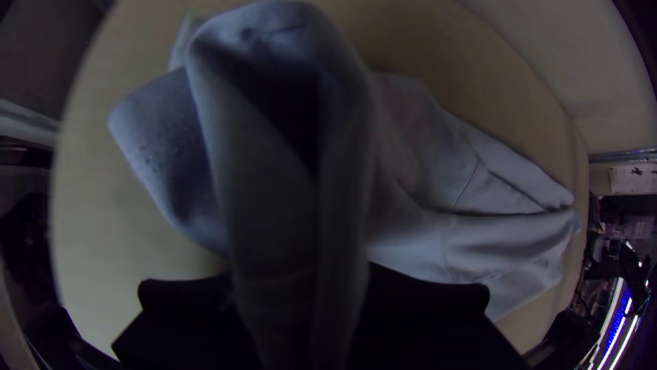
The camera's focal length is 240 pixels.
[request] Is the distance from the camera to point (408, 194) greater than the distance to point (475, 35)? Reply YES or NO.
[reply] NO
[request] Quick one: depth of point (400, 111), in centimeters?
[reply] The camera sees point (400, 111) at a depth of 13.9 centimeters.
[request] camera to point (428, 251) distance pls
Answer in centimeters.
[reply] Point (428, 251) sits 14.6 centimeters from the camera.
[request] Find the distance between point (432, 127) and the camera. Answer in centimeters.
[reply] Along the camera's viewing axis, point (432, 127) is 14.4 centimeters out.
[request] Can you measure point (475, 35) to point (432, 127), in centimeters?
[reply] A string stretched from point (475, 35) to point (432, 127) would measure 20.1 centimeters.
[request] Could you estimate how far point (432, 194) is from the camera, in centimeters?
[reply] The range from the camera to point (432, 194) is 14.5 centimeters.
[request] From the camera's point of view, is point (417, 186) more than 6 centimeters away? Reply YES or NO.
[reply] YES
